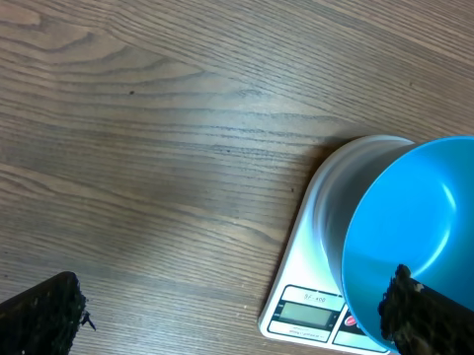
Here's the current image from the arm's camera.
### For the bright blue bowl at <448, 220> to end up at the scale at <305, 317>, does it shift right or left? Return JSON.
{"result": "left"}

### To get to the scale at <305, 317>, what vertical direction in the photo does the bright blue bowl at <448, 220> need to move in? Return JSON.
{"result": "down"}

